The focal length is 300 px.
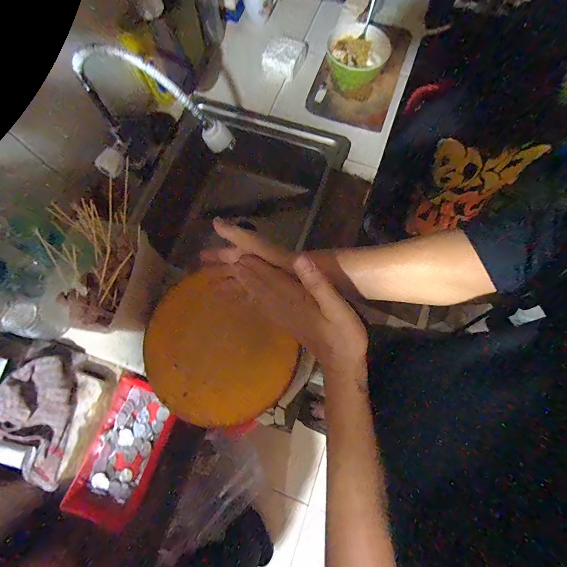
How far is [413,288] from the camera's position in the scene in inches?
13.09

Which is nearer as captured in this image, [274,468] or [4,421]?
[4,421]

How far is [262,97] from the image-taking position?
3.006ft

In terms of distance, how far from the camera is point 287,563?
114.8cm

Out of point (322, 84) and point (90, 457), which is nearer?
point (90, 457)

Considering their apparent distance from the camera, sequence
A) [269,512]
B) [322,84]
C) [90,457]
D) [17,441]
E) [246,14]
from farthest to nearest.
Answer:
[269,512]
[246,14]
[322,84]
[90,457]
[17,441]

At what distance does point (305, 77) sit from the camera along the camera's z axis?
0.743m

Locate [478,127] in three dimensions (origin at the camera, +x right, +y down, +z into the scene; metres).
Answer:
(0.455, -0.364, 0.704)

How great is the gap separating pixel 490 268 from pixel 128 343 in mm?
610

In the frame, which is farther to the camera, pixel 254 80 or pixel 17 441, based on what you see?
pixel 254 80

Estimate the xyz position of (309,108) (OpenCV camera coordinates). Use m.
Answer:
(0.065, -0.435, 0.748)

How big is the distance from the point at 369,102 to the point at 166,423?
87.0 cm

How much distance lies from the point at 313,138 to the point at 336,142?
0.185ft

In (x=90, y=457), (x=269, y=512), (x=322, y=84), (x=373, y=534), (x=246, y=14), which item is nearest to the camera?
(x=373, y=534)

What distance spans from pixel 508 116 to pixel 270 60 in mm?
563

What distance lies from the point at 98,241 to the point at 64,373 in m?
0.247

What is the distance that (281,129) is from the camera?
0.746 metres

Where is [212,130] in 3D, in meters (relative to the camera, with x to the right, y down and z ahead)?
(-0.128, -0.277, 0.546)

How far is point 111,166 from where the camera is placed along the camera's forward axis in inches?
23.38

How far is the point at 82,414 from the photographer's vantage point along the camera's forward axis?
1.775ft

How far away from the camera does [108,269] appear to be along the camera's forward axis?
52.8 cm

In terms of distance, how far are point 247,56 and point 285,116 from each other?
27.3 cm

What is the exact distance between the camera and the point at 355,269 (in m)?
0.338
